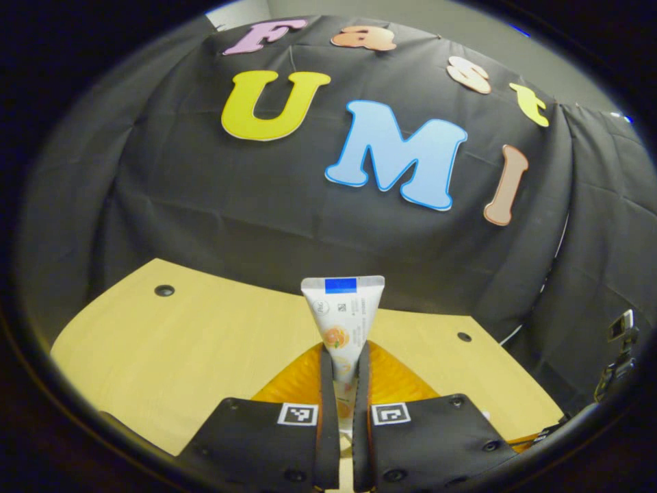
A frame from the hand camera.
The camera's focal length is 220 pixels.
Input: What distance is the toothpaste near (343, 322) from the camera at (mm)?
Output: Around 103 mm.
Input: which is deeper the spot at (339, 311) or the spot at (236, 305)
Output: The spot at (236, 305) is the farther one.
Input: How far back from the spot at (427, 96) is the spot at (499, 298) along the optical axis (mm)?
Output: 178 mm.
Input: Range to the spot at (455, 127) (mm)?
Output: I'd estimate 444 mm.
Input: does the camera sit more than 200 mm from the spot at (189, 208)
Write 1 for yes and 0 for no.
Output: 1
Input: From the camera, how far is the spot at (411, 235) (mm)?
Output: 562 mm or so.
